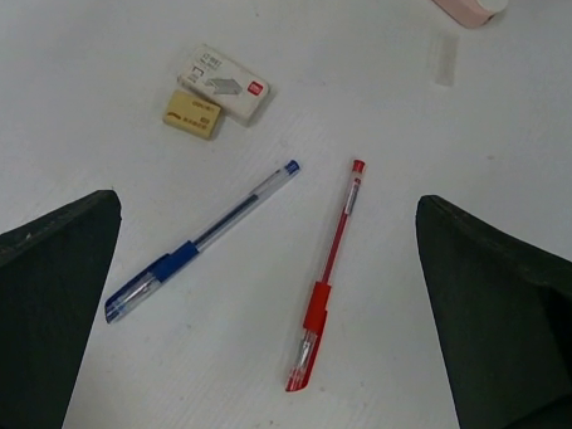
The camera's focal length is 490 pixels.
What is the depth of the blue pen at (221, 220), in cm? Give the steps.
Actual size ≈ 14.5 cm
Edges: (106, 316), (293, 161)
Apparent size = √((293 − 106)² + (316 − 161)²) = 243 px
Distance from the camera = focal length × actual size / apparent size = 490 × 14.5 / 243 = 29.2 cm
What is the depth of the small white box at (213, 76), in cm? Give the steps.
Actual size ≈ 5.4 cm
Edges: (188, 60), (258, 105)
Apparent size = √((258 − 188)² + (105 − 60)²) = 83 px
Distance from the camera = focal length × actual size / apparent size = 490 × 5.4 / 83 = 31.9 cm
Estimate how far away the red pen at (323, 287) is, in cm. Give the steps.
Actual size ≈ 14.7 cm
Edges: (296, 391), (358, 160)
Apparent size = √((358 − 296)² + (391 − 160)²) = 239 px
Distance from the camera = focal length × actual size / apparent size = 490 × 14.7 / 239 = 30.1 cm
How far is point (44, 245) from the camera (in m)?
0.105
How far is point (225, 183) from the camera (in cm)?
31.8
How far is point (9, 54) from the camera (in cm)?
32.1
